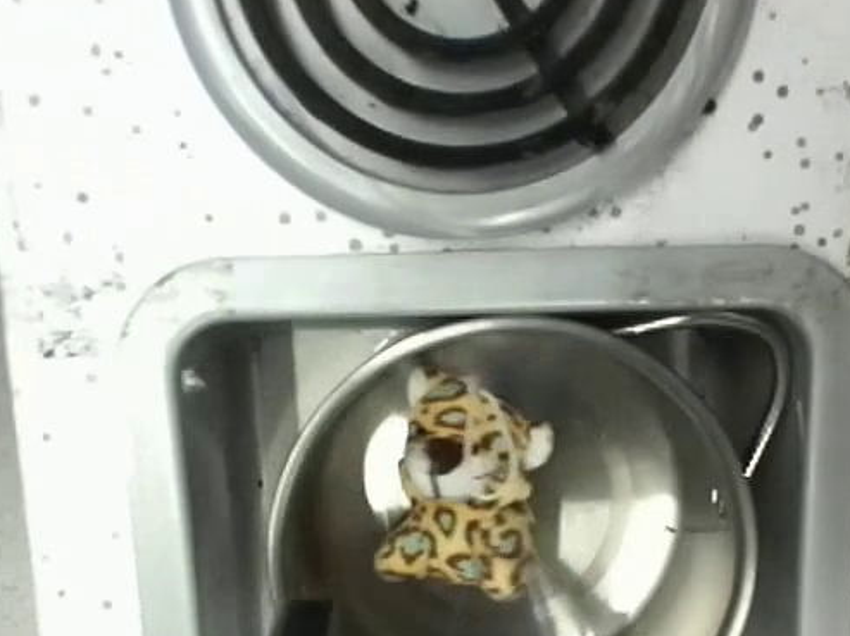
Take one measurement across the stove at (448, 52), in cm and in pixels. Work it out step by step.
True size ≈ 12.0 cm
Opposite edges: (188, 52), (737, 52)
Apparent size = 737 - 188 = 549 px
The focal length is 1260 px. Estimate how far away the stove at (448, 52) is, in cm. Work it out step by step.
Depth = focal length × true size / apparent size = 1260 × 12.0 / 549 = 27.5 cm
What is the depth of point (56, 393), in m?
0.306
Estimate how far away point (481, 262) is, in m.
0.292
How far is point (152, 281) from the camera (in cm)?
30.0
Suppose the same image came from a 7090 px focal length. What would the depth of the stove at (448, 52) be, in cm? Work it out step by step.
Depth = focal length × true size / apparent size = 7090 × 12.0 / 549 = 155.0 cm
